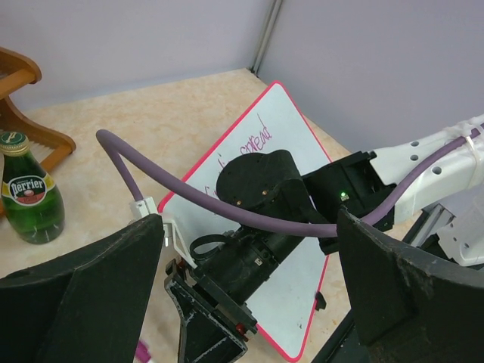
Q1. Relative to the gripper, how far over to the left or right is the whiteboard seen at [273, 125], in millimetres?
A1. Right 45 millimetres

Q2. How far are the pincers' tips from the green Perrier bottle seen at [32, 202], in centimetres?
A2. 35.3 centimetres

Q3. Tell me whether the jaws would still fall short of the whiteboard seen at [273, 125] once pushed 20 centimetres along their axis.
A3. Yes

